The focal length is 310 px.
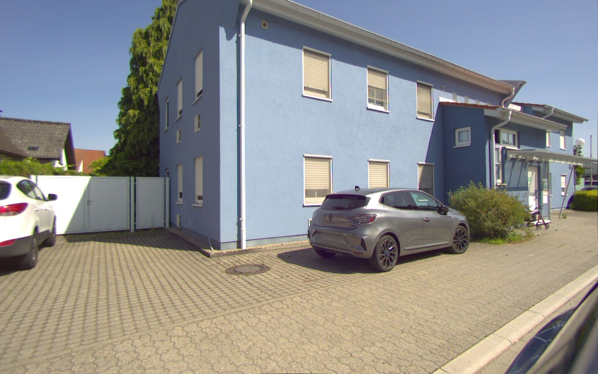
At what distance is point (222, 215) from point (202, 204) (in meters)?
1.36

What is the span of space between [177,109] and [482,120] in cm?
1039

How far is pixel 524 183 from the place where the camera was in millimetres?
11464

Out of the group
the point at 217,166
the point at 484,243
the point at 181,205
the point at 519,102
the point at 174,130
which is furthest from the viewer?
the point at 519,102

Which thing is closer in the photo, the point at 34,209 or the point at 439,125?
the point at 34,209

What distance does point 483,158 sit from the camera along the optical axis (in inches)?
402

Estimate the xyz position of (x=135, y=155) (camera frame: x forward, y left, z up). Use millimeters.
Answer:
(14285, 7374, 1252)

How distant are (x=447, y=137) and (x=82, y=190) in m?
12.7

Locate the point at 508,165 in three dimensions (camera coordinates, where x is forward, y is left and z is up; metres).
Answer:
(10.86, -7.49, 0.63)

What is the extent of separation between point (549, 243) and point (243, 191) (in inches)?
311

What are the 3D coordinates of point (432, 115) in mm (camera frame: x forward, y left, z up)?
(11148, -4960, 2351)

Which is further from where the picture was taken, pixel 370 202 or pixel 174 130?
pixel 174 130

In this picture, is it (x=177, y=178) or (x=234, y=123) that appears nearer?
(x=234, y=123)

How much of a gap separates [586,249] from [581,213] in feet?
39.2

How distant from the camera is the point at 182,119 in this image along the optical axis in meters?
9.95

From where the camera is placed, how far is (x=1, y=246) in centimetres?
484

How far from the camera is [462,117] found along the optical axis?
35.6 feet

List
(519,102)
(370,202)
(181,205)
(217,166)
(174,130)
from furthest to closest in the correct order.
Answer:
(519,102) > (174,130) > (181,205) > (217,166) > (370,202)

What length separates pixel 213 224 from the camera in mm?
7233

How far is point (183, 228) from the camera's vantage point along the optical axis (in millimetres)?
9866

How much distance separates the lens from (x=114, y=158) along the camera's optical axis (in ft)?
48.5

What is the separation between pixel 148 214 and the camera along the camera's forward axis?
11130 millimetres

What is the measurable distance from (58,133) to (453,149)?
24.7 m
